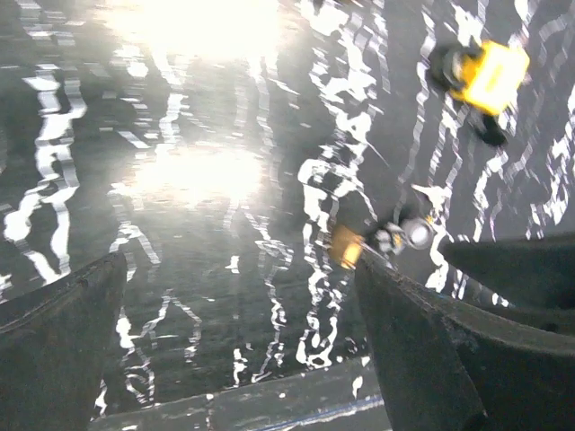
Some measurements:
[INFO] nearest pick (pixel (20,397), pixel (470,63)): Pixel (20,397).
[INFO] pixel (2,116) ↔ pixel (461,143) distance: 0.36 meters.
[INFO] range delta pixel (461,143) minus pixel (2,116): 0.15 meters.
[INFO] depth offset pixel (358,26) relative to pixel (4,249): 0.05 meters.
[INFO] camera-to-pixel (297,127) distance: 0.30 meters.
